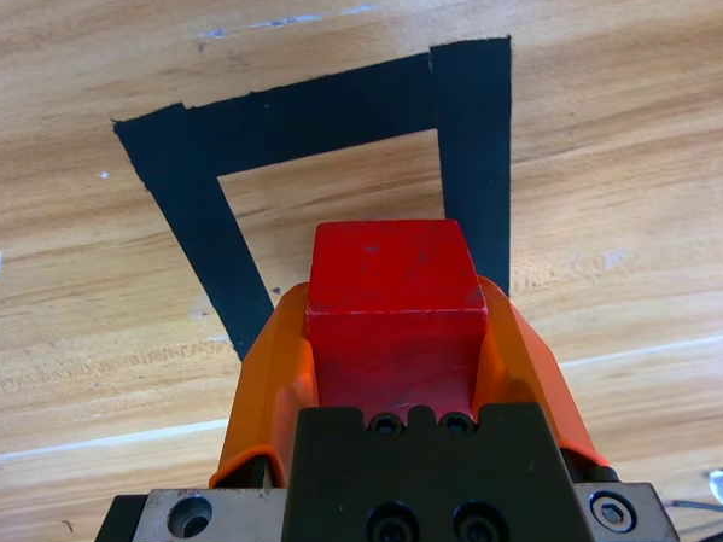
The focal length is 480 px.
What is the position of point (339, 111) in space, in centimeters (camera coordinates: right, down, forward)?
(-0.6, -4.1, 12.3)

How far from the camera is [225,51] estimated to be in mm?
112

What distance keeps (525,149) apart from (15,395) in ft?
0.689

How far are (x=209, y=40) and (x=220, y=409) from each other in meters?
0.146

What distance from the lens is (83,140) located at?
0.124m

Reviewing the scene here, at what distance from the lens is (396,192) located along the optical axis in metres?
0.139

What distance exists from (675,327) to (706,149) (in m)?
0.078

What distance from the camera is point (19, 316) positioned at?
0.162 meters

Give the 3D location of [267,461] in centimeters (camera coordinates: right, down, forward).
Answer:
(-1.7, 3.5, 8.6)

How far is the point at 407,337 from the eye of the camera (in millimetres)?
109

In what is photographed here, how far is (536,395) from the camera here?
93 millimetres

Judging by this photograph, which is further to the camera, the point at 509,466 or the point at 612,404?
the point at 612,404

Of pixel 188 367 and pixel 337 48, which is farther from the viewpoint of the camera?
pixel 188 367

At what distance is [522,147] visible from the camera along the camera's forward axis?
13.2cm

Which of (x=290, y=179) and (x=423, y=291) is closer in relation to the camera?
(x=423, y=291)

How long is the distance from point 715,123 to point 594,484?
0.368 feet

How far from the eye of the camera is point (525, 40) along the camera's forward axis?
0.376 feet
